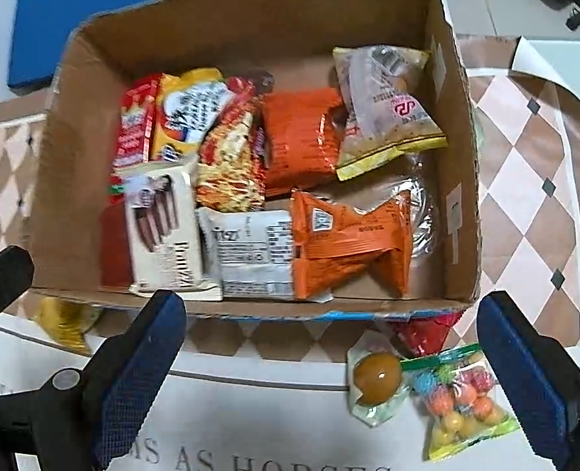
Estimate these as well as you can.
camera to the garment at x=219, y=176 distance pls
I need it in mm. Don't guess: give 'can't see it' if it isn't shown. can't see it
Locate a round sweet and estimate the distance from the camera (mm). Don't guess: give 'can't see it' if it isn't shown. x=374, y=379, 288 mm
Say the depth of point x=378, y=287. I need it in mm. About 315 mm
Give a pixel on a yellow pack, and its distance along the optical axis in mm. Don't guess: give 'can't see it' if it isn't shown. x=67, y=319, 353 mm
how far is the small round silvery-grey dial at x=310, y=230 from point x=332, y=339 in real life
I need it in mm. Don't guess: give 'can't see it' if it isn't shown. can't see it
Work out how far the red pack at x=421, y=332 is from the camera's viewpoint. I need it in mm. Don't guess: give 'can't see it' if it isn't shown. About 292 mm
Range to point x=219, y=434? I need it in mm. About 331 mm
